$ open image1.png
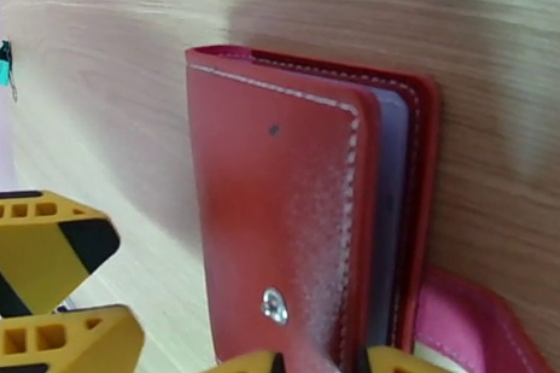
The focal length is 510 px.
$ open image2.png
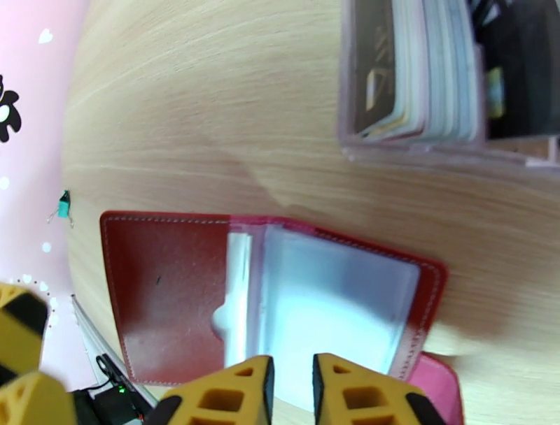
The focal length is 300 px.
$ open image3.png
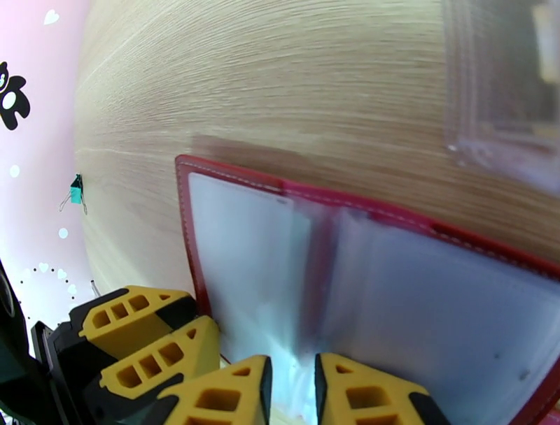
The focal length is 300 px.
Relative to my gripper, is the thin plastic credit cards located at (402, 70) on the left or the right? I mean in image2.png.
right
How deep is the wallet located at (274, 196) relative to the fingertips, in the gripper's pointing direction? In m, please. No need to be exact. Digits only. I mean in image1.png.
0.03
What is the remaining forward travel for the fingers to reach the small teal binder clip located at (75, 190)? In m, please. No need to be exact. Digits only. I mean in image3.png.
0.28
